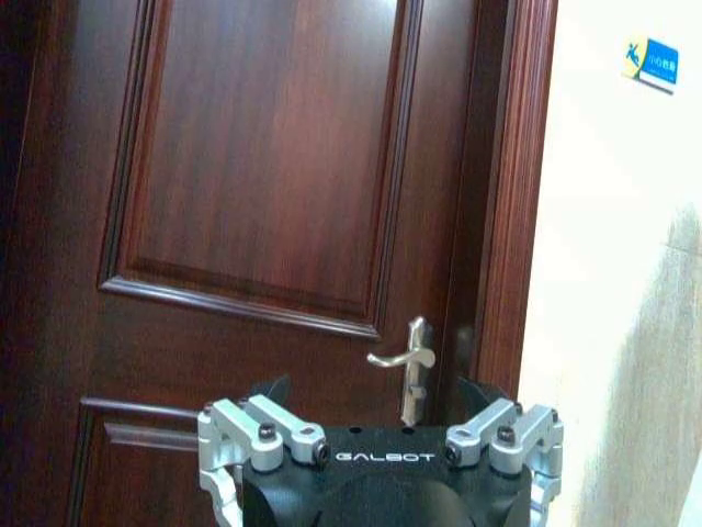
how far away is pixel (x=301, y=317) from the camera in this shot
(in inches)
23.2 in
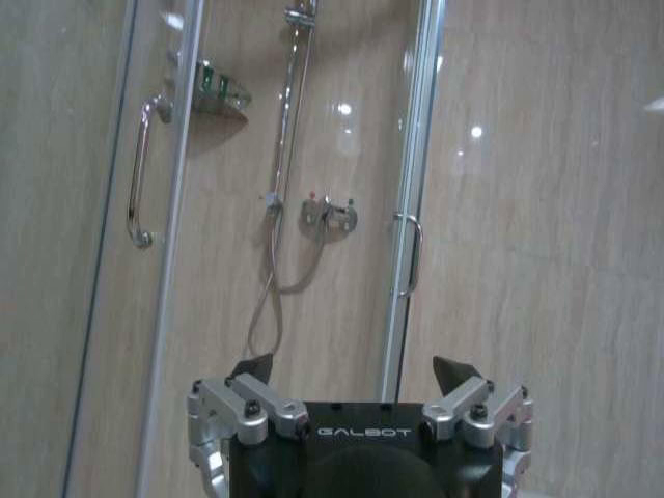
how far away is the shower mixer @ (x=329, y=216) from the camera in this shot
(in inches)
46.3 in
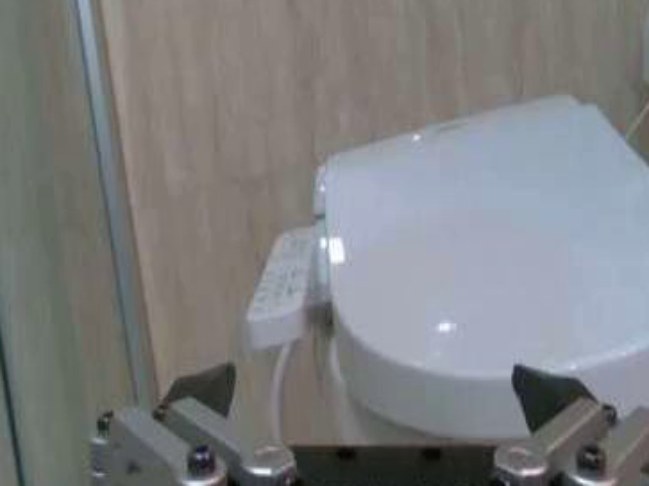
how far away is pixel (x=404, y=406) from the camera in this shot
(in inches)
17.8 in
